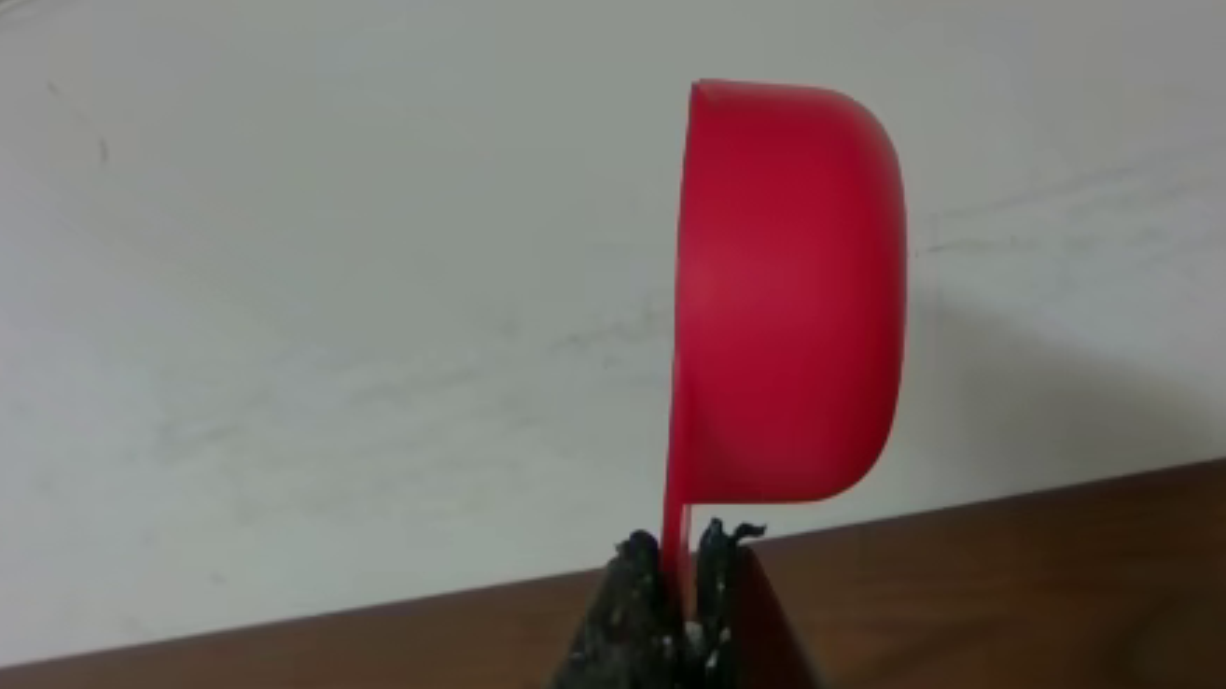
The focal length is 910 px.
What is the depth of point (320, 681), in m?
0.502
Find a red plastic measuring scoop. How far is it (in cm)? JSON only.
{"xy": [790, 267], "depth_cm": 9.3}
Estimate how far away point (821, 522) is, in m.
0.454
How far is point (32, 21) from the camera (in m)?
0.361
